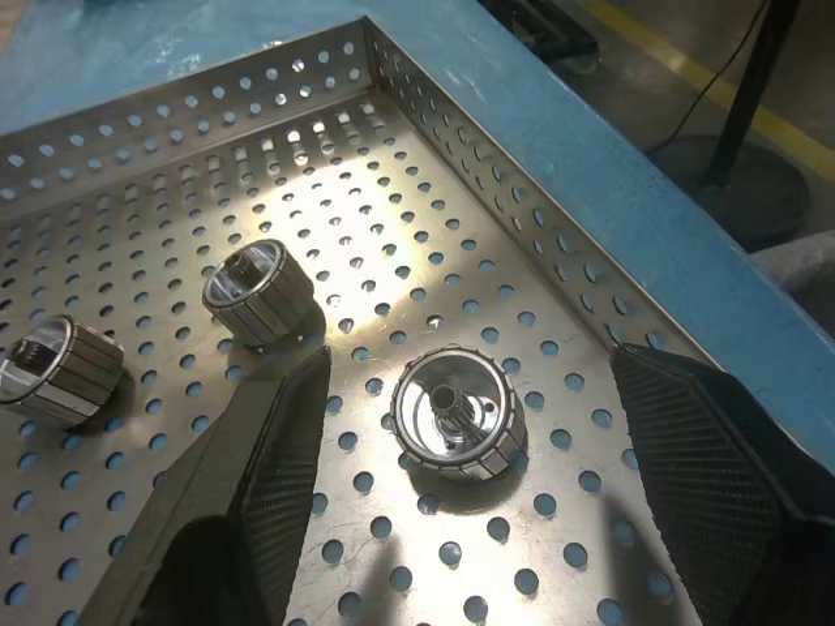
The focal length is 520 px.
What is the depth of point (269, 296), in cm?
17.5
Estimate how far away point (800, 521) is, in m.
0.057
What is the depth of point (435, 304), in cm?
19.5
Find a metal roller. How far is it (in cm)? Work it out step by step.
Location: (61, 371)
Endpoints: (35, 418), (83, 326)
Size in pixels = √((83 - 35)² + (418 - 326)²) = 104 px
Physical size ≈ 3.4 cm
Distance = focal length · physical size / size in pixels = 520 · 3.4 / 104 = 17.0 cm
